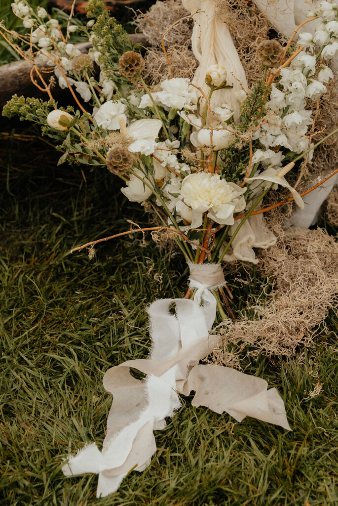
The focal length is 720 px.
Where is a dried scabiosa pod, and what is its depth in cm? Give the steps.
Pixel: (119, 160)
Opposite edges: (117, 145), (122, 175)
Size in the image = sqrt((122 - 117)^2 + (175 - 145)^2) = 30 px
Physical size ≈ 4.3 cm
Distance = focal length * physical size / size in the image = 720 * 4.3 / 30 = 103.2 cm
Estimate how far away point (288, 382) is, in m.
1.07
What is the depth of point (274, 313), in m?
1.09
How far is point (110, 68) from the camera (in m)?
1.16
